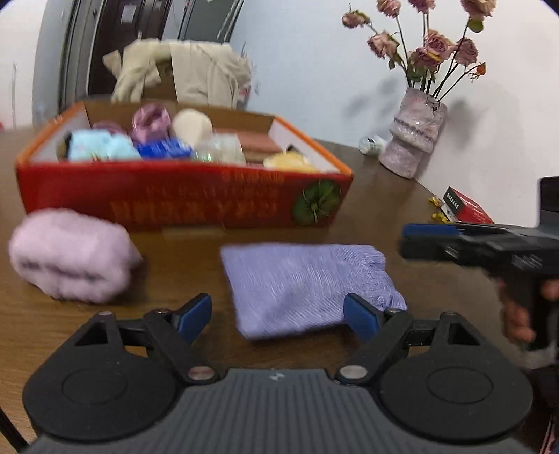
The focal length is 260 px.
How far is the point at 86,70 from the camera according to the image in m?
2.721

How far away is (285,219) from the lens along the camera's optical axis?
26.6 centimetres

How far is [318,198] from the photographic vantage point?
26.5cm

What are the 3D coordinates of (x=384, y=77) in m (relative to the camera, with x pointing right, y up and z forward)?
(0.373, 0.550, 0.746)

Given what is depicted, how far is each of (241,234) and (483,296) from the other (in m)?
0.361

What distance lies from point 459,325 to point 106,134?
35.7 centimetres

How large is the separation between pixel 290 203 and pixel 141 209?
138 mm

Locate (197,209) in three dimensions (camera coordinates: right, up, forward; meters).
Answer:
(-0.069, 0.020, 0.215)

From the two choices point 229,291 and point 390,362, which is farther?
point 229,291

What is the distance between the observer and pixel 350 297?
138 millimetres

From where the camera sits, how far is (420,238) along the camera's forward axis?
17.0cm

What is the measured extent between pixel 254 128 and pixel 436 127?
485mm

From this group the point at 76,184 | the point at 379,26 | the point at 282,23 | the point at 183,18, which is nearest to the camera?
the point at 76,184

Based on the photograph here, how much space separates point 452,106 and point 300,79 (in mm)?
871

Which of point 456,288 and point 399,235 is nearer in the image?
point 456,288

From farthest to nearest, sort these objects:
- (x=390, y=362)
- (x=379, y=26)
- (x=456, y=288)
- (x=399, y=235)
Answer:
1. (x=379, y=26)
2. (x=399, y=235)
3. (x=456, y=288)
4. (x=390, y=362)

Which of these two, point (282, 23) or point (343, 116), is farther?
point (282, 23)

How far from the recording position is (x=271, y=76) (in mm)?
1468

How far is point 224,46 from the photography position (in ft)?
2.742

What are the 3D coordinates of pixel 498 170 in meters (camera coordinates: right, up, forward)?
(0.543, 0.155, 0.461)

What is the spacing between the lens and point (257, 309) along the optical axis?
0.156 metres

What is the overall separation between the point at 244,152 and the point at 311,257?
0.217 m

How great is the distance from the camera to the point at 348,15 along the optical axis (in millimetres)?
521
